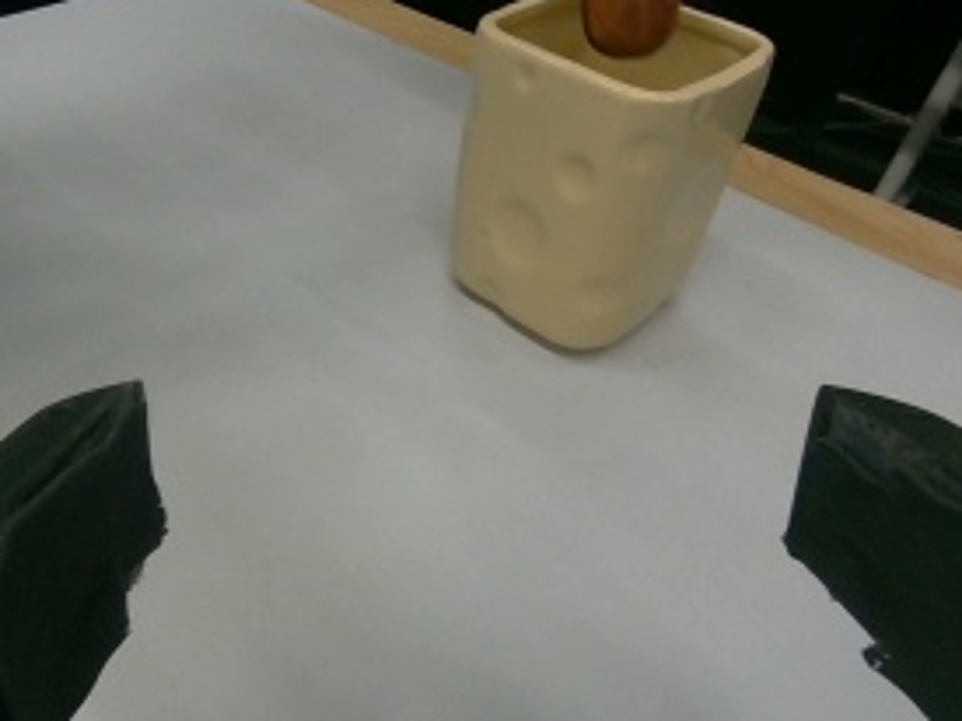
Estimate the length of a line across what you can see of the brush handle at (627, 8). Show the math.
True size ~ 2.9 cm
Edge pixels: (582, 8), (676, 8)
Size in pixels = 676 - 582 = 94 px
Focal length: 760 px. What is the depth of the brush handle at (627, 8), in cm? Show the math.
Depth = focal length * true size / size in pixels = 760 * 2.9 / 94 = 23.4 cm
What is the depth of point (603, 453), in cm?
27.1
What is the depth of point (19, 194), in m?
0.366
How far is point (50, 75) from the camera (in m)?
0.456
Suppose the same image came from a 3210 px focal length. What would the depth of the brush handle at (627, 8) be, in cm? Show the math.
Depth = focal length * true size / size in pixels = 3210 * 2.9 / 94 = 99.0 cm
